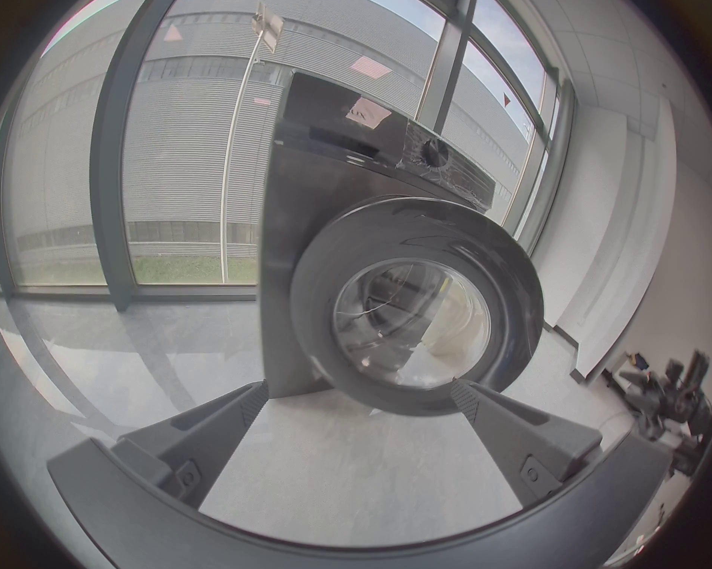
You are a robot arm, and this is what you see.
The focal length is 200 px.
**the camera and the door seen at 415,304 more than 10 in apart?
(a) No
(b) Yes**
(b)

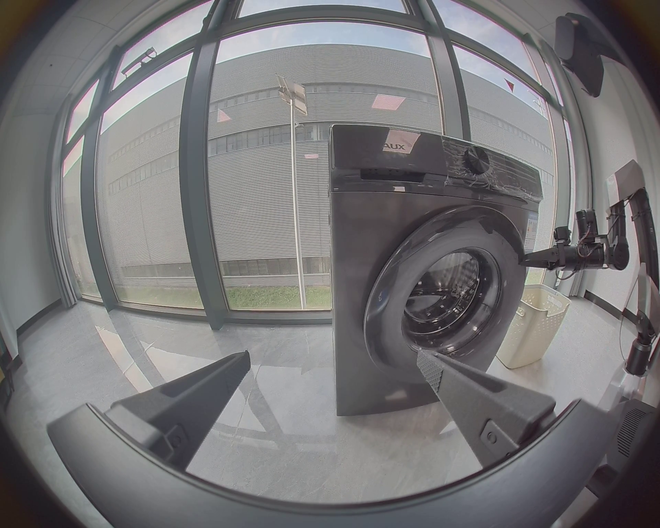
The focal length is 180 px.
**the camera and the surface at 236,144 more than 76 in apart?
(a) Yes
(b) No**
(b)

